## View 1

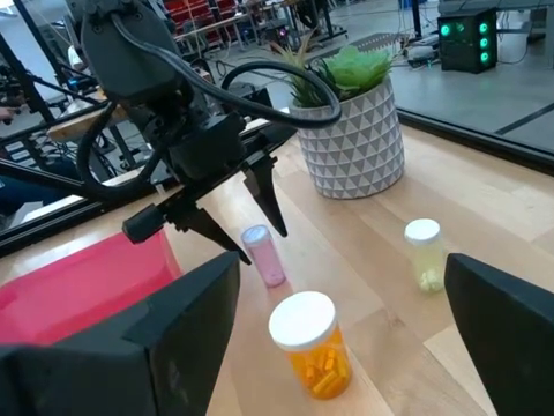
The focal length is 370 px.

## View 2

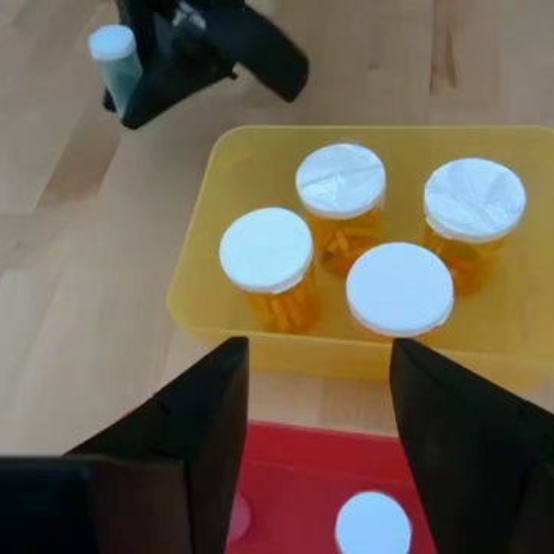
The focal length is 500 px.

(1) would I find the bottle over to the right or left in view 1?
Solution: Right
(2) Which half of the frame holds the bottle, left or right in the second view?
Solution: Left
